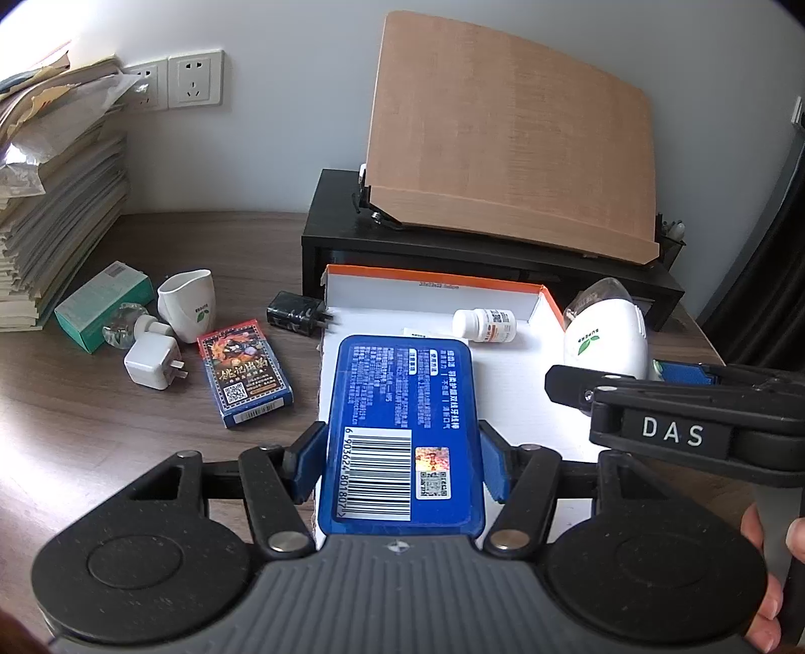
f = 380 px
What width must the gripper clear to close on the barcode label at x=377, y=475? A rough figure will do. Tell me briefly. 24 mm, roughly.
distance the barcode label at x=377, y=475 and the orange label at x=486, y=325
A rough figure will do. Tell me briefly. Just about 244 mm.
